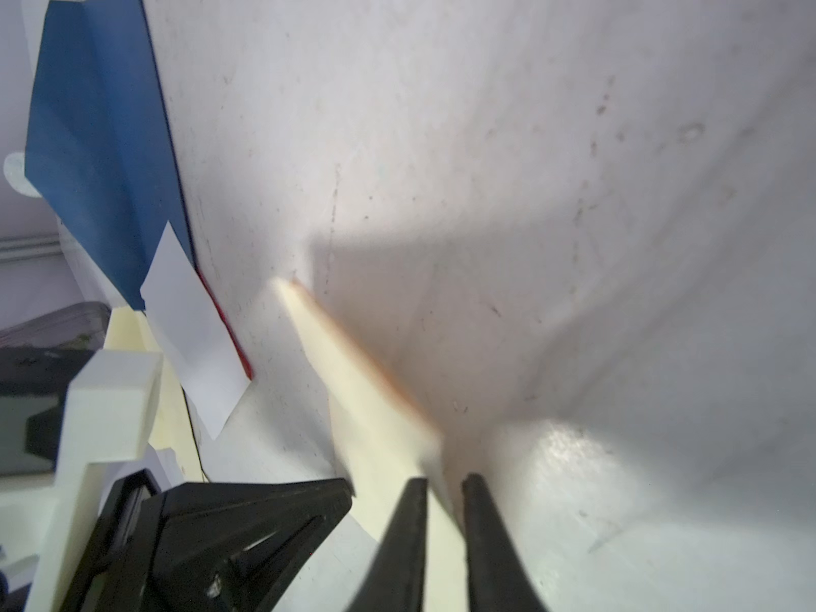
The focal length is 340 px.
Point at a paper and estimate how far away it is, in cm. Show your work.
Location: (168, 277)
Opposite edges: (152, 262), (232, 409)
Apparent span = sqrt((232 - 152)^2 + (409 - 262)^2) = 167 px
Actual span: about 12.7 cm
Distance = focal length * actual span / apparent span = 340 * 12.7 / 167 = 25.9 cm
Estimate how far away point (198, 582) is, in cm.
14.0
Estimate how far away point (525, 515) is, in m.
0.119
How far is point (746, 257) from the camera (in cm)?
6.6
